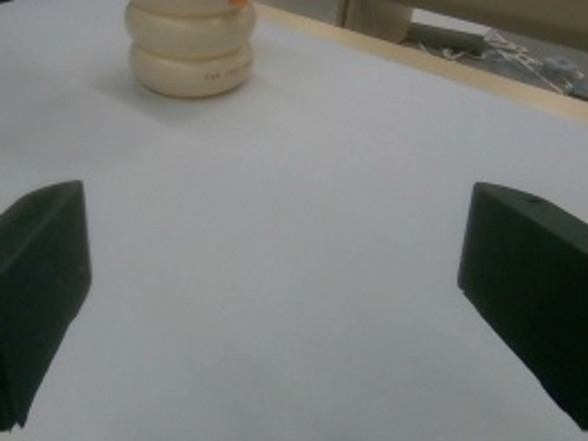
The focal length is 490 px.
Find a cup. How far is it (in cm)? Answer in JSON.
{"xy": [192, 14], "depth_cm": 34.6}
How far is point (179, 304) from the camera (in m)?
0.23
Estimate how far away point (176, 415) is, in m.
0.19
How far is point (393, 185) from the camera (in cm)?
30.6
